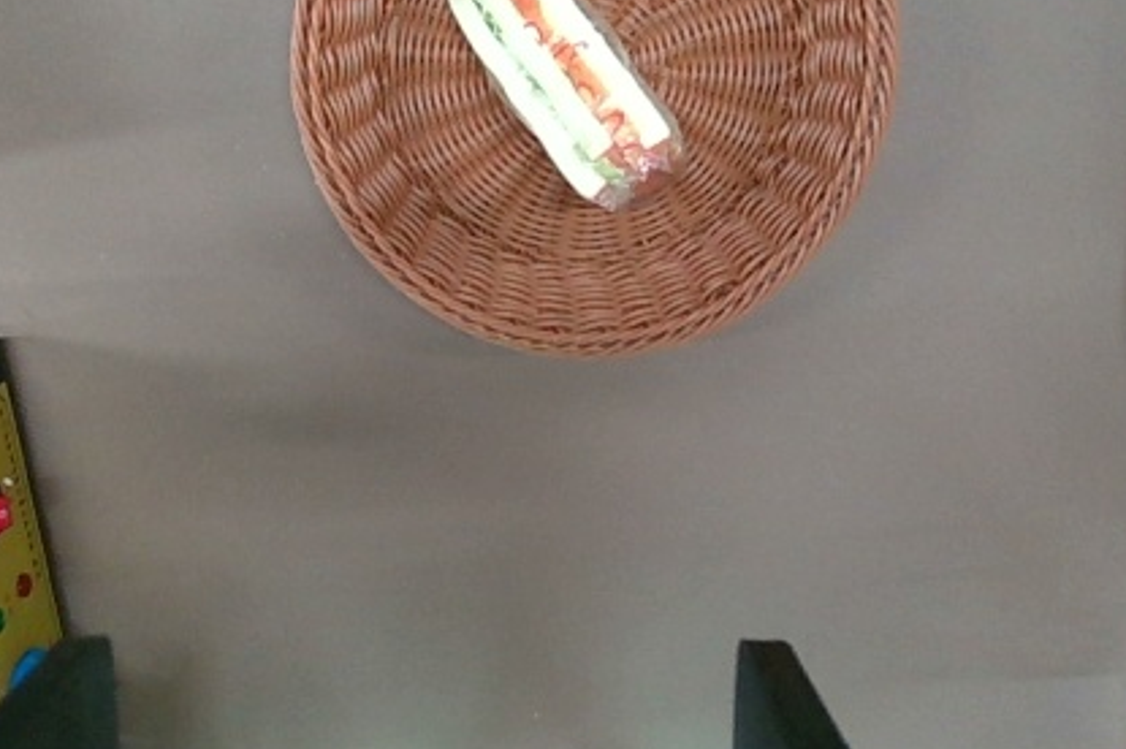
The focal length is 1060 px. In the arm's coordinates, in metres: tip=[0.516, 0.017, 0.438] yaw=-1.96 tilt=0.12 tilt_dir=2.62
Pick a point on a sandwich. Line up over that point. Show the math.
Sandwich: at (560, 63)
Spot straight below the gripper: (497, 193)
Gap right in the picture: about 0.031 m
Gap up in the picture: about 0.072 m
Picture right, in the arm's axes = (cos(yaw), sin(yaw)) = (cos(-1.96), sin(-1.96)) = (-0.379, -0.925)
Picture up, in the arm's axes = (-sin(yaw), cos(yaw)) = (0.925, -0.379)
Move = gap right * picture right + gap up * picture up = 0.031 * (-0.379, -0.925) + 0.072 * (0.925, -0.379) = (0.055, -0.056) m
Target = tip + move = (0.516, 0.017) + (0.055, -0.056) = (0.571, -0.039) m
Distance to move = sqrt(0.055^2 + (-0.056)^2) = 0.078 m
Lined up to begin with (within 0.02 m)? 0.078 >= 0.02, so no
